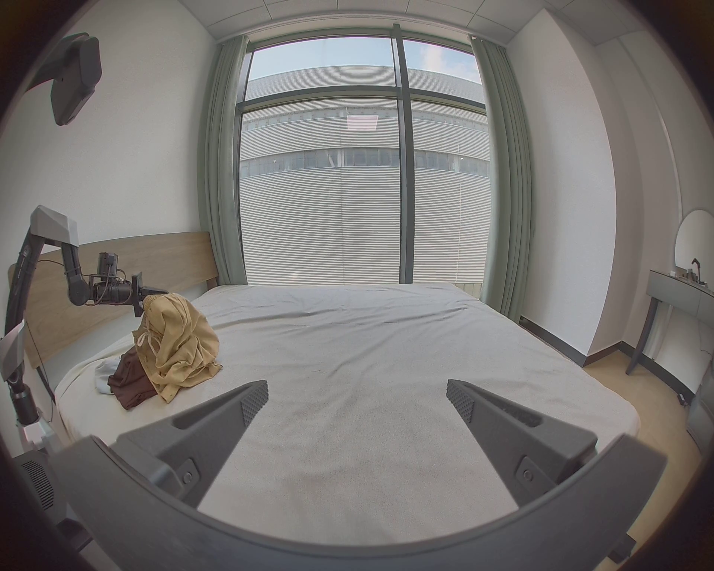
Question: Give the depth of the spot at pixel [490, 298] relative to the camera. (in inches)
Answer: 55.8

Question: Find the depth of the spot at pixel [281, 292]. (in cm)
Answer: 129.9

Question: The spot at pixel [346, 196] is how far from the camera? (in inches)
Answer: 57.2

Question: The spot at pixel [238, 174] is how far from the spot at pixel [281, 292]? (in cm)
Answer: 112.1

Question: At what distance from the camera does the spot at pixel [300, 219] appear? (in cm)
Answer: 148.0

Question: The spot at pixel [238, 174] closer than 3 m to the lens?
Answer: Yes.

